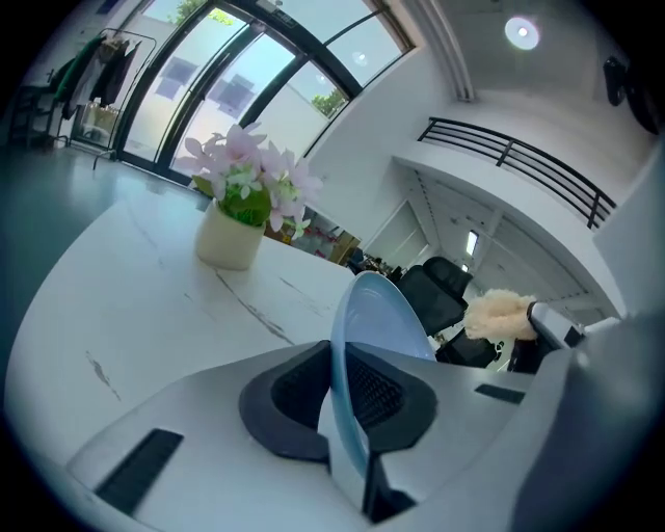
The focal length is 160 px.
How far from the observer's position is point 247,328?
0.550ft

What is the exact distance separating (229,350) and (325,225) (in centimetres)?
238.3

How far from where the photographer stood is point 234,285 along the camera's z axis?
0.203 meters

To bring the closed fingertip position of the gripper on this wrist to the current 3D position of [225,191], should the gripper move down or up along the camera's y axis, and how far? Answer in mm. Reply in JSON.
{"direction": "up", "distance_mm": 139}

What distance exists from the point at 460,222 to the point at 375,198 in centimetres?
207.2

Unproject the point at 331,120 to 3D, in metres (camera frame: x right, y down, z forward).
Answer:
(-0.012, -2.203, 1.882)

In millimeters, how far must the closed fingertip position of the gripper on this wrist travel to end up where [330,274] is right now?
381

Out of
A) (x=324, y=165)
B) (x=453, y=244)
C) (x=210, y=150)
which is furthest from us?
(x=453, y=244)

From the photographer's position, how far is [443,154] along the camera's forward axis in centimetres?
178.5

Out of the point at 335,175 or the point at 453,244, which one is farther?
the point at 453,244

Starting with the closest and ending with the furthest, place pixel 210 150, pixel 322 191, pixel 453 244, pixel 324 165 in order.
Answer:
pixel 210 150 → pixel 324 165 → pixel 322 191 → pixel 453 244

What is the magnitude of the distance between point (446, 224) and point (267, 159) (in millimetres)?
4772

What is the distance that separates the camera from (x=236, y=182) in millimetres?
140

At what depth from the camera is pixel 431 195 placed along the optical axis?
3.084 meters

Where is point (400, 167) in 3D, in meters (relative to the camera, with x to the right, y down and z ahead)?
(1.333, -1.905, 2.657)

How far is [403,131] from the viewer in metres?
2.161

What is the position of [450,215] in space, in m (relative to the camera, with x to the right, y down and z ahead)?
(2.767, -1.151, 3.093)

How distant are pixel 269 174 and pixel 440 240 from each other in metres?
6.133

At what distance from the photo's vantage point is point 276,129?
1691mm

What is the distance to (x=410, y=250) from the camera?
16.264 ft

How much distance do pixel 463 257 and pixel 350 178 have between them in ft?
14.550

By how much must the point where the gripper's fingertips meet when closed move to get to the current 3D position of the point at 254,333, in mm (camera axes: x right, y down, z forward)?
(-103, 30, 59)

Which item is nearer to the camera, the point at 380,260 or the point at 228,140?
the point at 228,140

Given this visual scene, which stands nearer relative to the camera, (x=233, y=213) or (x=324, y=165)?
(x=233, y=213)

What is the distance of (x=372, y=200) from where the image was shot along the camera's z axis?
2901 millimetres

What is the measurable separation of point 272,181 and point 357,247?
3.424 m

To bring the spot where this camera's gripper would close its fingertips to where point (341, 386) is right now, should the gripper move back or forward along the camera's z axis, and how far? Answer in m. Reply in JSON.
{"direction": "back", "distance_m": 0.026}
